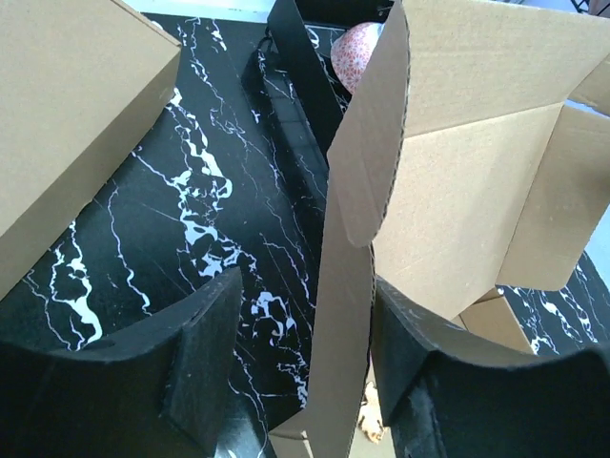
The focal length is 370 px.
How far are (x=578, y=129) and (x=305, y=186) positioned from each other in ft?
0.78

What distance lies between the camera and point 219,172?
1.136 feet

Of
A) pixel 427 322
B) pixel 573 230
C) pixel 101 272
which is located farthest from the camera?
pixel 573 230

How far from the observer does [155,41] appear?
29.1cm

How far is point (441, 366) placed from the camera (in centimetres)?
7.0

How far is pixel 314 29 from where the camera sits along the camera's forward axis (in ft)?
1.52

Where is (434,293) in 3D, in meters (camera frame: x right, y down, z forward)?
(0.094, 0.045, 0.272)

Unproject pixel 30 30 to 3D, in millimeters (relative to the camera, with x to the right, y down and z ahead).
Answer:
(-184, -135, 246)

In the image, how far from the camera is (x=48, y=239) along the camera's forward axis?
0.818ft

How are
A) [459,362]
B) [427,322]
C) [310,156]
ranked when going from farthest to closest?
[310,156] → [427,322] → [459,362]

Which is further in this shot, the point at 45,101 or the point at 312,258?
the point at 312,258

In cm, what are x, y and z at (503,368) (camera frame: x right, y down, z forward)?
(2.7, 1.9, 5.1)

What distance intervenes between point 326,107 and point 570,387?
13.76 inches

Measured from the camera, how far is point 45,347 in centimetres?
23.8

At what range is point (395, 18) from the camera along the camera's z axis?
101 millimetres

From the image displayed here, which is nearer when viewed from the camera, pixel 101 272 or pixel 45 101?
pixel 45 101

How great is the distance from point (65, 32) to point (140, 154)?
9.8 centimetres

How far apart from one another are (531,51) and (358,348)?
165 mm

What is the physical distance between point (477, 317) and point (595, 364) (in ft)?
1.30

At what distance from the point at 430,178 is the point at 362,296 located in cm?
10.3

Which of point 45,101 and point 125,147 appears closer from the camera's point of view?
point 45,101

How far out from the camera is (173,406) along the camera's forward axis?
0.253 feet

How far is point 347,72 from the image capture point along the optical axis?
430mm
